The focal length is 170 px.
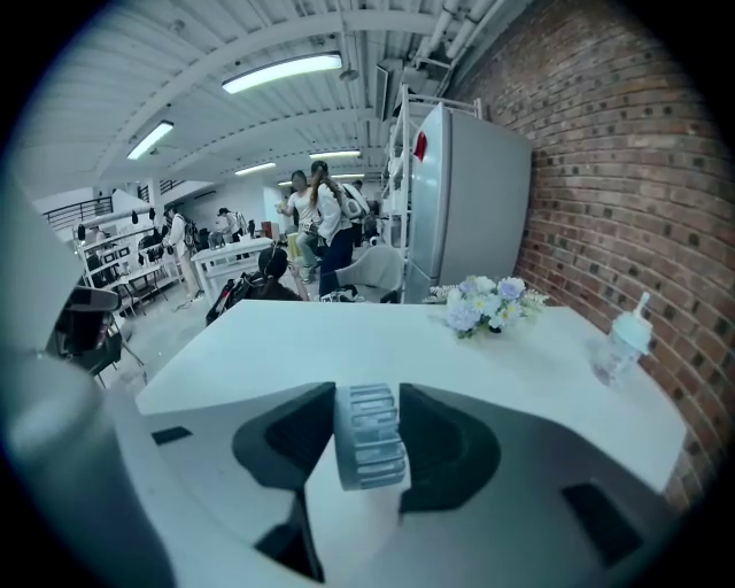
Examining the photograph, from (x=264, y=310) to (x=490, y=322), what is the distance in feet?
1.80

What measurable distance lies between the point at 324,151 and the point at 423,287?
483.0 centimetres

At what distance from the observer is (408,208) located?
1183 millimetres

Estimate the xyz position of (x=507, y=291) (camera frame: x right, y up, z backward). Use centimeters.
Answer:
(26.0, 1.0, -27.6)

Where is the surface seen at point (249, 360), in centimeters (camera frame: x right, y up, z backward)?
(-22.7, -12.2, -28.2)

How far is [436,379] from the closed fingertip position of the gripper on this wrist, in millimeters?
208

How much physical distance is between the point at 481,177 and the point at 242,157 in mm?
5346

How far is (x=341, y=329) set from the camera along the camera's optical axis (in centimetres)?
37.7

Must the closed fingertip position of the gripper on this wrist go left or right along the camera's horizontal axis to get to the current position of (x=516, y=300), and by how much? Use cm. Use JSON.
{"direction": "right", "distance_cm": 25.3}

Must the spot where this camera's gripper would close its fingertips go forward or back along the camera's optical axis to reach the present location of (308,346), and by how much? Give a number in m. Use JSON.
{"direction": "forward", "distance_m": 0.220}

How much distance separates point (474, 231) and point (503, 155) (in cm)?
42.1

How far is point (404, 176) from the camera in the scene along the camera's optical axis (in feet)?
3.57

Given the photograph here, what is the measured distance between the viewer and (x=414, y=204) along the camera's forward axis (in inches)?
41.91

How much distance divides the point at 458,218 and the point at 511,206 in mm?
325

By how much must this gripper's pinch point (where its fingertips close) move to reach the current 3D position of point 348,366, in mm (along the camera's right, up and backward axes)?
(-28, -68, -177)

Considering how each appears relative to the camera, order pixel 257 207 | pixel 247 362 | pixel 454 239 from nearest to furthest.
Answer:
pixel 247 362, pixel 454 239, pixel 257 207

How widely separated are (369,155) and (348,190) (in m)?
3.76

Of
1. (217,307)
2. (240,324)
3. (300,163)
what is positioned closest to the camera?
(240,324)

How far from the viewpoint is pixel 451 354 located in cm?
30.5

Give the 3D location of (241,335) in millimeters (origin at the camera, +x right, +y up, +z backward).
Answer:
(-293, -92, -343)

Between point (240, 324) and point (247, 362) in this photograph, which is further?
point (240, 324)

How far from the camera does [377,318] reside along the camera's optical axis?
41.5cm

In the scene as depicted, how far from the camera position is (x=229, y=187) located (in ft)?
12.98

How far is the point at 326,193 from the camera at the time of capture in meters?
1.41

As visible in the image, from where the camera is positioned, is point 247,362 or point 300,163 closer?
point 247,362

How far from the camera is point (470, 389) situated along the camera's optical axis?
23.3 centimetres
